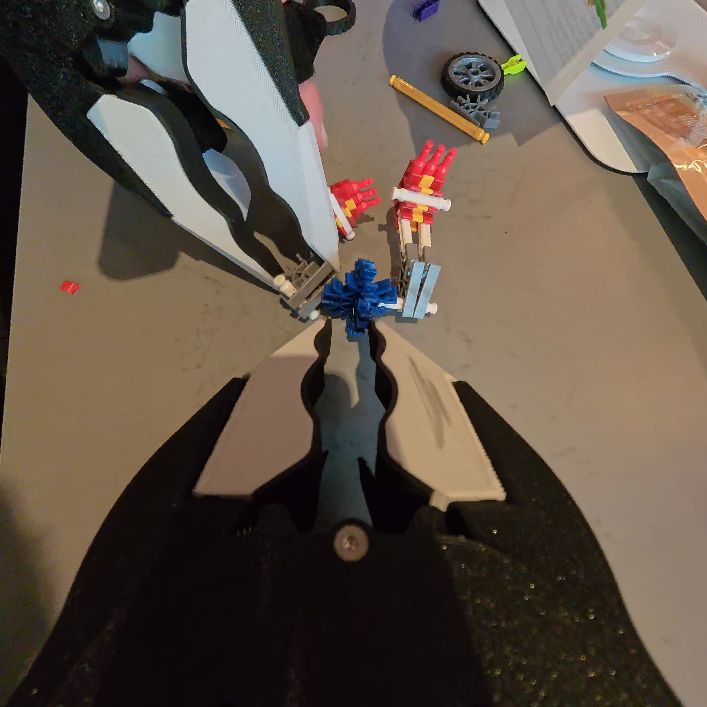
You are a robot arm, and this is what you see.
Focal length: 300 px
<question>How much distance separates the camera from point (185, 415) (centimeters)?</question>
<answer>roughly 15.3 centimeters</answer>
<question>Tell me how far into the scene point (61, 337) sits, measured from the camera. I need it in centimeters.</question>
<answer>roughly 16.4 centimeters</answer>
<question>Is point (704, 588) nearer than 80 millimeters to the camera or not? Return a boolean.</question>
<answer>false</answer>
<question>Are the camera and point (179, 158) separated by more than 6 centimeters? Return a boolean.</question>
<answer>true</answer>
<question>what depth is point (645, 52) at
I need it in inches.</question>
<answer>roughly 8.4 inches</answer>
